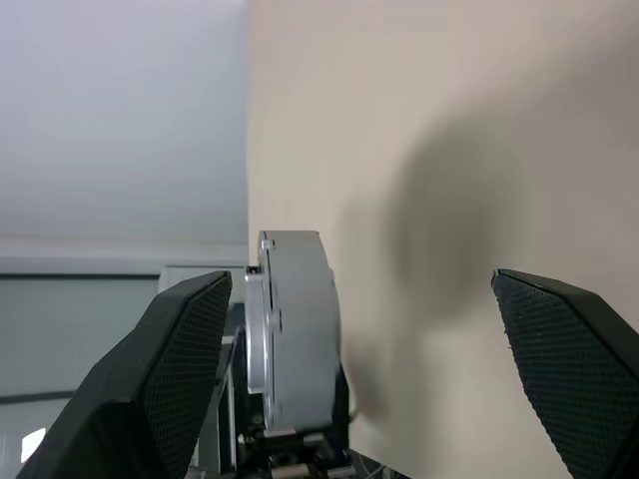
(1) Does the camera see the spot at pixel <276, 389> from a shorter distance than the spot at pixel <524, 375>?
A. Yes
B. No
Solution: B.
(2) How far from the camera would you say the spot at pixel <215, 276> is?
A. 33 mm
B. 20 mm
C. 55 mm
D. 92 mm
Solution: D.
(3) Say the depth of the spot at pixel <452, 126>.
A. 196 mm
B. 91 mm
Solution: A.
(4) How far into the scene is the spot at pixel <600, 431>, counting from the camera?
A. 36 mm
B. 64 mm
C. 203 mm
D. 114 mm
Solution: B.
(5) What is the true 3D distance from the spot at pixel <288, 301> to the spot at pixel <452, 126>?
A. 323 mm
B. 125 mm
C. 201 mm
D. 77 mm
Solution: B.
